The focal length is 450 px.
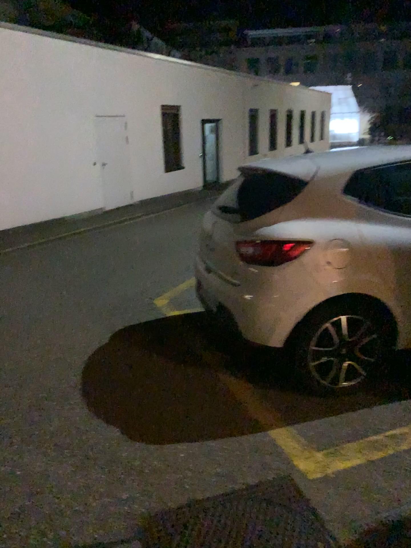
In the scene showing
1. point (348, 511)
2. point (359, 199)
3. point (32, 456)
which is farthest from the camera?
point (359, 199)

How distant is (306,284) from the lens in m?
2.43

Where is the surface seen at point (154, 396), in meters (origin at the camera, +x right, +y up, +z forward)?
(-0.31, -0.78, 2.78)

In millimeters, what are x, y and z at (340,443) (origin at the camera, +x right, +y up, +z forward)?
(672, -867, 2248)

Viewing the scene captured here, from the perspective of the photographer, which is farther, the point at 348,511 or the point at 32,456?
the point at 32,456

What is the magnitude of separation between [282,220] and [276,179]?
361 mm

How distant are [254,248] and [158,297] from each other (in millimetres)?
2034

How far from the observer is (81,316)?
4.11 metres

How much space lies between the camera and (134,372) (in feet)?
10.1

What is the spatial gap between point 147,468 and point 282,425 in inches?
29.2

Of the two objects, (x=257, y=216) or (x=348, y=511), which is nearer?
(x=348, y=511)

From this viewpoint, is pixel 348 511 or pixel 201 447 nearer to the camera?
pixel 348 511

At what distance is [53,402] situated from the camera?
274 centimetres

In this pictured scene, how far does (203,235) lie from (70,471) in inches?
76.6

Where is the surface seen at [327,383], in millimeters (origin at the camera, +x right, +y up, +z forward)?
(703, -659, 2596)

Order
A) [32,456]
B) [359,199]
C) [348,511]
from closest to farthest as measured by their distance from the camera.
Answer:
[348,511]
[32,456]
[359,199]

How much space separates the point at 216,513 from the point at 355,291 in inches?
50.9

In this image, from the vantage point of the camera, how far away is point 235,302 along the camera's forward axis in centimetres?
294

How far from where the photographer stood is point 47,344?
11.7 ft

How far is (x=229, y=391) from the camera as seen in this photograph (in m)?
2.78

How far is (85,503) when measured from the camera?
1964 mm

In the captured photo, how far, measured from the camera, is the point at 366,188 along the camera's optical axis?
254cm

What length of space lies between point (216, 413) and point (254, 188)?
139cm
